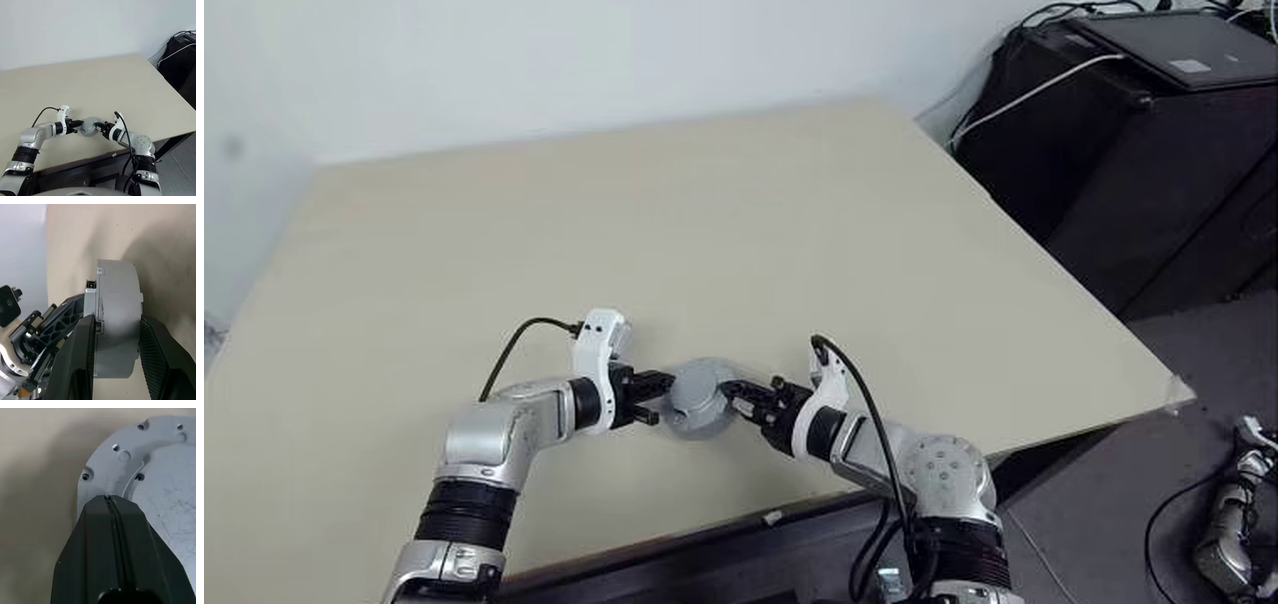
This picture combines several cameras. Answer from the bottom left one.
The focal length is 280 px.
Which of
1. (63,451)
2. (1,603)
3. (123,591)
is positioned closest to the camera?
(123,591)

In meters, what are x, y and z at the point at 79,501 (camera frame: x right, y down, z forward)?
(-0.007, -0.002, 0.106)

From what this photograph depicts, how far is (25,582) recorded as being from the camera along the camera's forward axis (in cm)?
11.4

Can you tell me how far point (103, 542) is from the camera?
0.067 meters

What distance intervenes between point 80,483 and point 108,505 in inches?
0.98

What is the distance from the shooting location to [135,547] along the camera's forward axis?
66 millimetres

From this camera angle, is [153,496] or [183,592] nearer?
[183,592]

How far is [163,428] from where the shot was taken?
0.124 m

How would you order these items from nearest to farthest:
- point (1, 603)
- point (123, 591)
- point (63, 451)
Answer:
1. point (123, 591)
2. point (1, 603)
3. point (63, 451)

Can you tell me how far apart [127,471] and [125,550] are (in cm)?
5.2

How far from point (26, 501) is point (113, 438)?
0.048m

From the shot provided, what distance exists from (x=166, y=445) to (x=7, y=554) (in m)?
0.080

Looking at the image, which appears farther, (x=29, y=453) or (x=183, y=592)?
(x=29, y=453)

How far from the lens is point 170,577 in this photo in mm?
64

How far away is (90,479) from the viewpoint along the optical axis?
0.109 metres

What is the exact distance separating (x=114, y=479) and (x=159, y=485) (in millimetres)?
18

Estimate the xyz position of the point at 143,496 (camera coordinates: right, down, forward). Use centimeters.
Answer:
(1.7, -0.4, 10.9)

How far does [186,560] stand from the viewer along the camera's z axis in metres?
0.105

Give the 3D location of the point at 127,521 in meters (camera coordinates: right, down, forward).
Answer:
(0.007, 0.004, 0.073)

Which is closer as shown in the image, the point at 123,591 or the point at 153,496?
the point at 123,591

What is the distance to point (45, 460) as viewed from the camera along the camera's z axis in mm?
135

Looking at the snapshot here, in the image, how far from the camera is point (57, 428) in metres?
0.145
